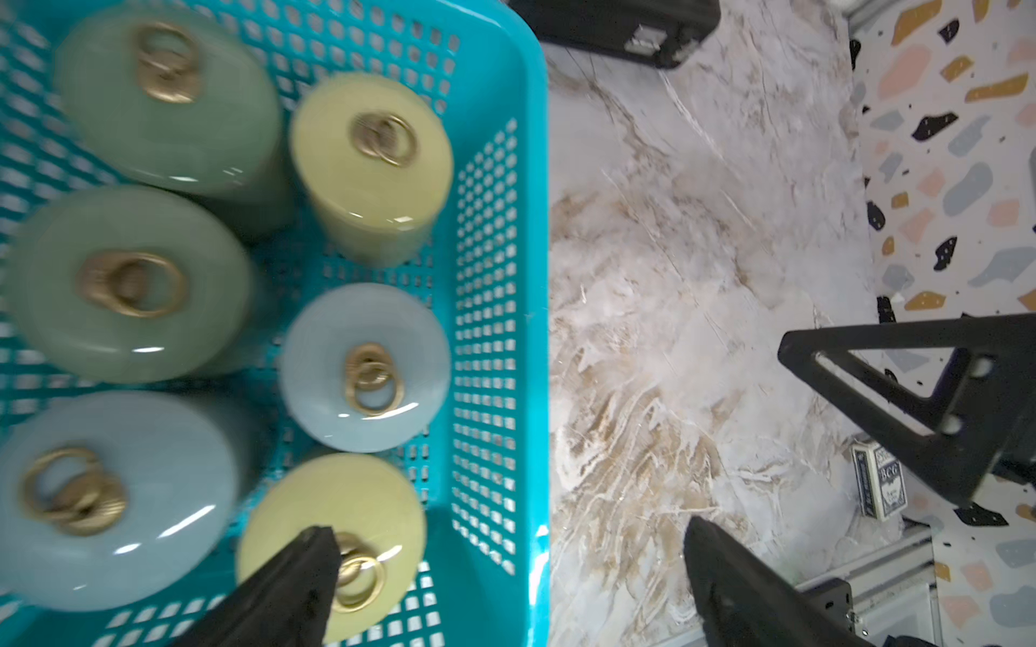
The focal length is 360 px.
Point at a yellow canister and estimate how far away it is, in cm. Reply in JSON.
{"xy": [372, 153], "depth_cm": 17.6}
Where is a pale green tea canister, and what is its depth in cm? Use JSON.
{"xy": [170, 104], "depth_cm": 15.5}
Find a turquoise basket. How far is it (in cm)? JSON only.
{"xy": [462, 50], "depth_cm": 20.8}
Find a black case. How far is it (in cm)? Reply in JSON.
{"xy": [653, 32], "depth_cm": 33.4}
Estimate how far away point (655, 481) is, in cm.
34.8
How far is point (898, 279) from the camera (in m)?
0.544
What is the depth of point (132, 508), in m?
0.139
